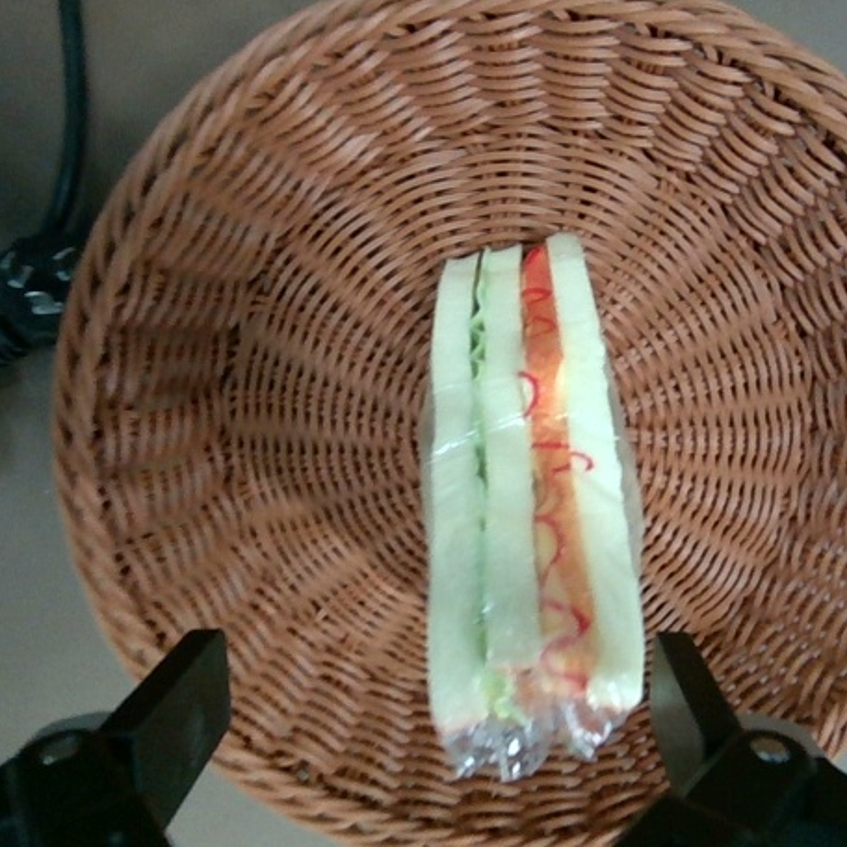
<question>From where this photo was taken, how far away is the basket located at x=236, y=290, in inches? Just the number.</question>
<answer>10.1</answer>
<question>Can you estimate how wide the sandwich located at x=532, y=515 actually is, in inches? Just the number.</question>
<answer>2.2</answer>
<question>Between the basket located at x=236, y=290 and the sandwich located at x=532, y=515, how far is it, in inches? Just the number.</question>
<answer>5.7</answer>
